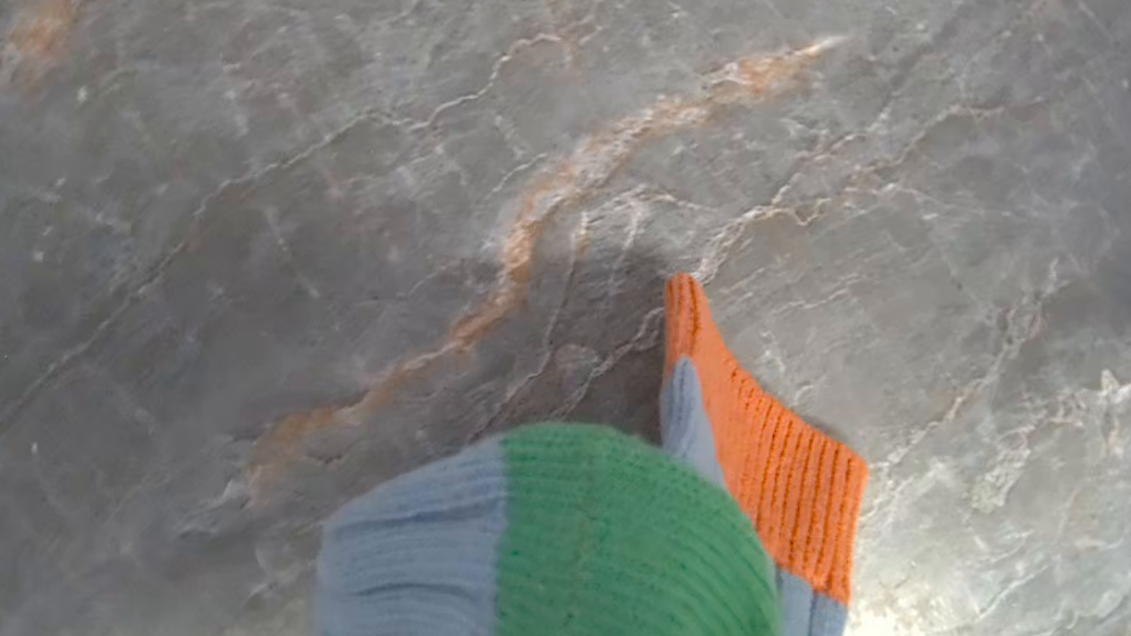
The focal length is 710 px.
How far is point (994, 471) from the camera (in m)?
0.188
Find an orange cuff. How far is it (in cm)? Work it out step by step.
Pixel: (796, 474)
Endpoints: (668, 282), (852, 560)
Size in pixels = sqrt((852 - 668)^2 + (560 - 282)^2) = 333 px
True size: about 8.0 cm
Depth = focal length * true size / size in pixels = 710 * 8.0 / 333 = 17.1 cm
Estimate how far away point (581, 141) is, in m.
0.173
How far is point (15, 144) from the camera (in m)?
0.155
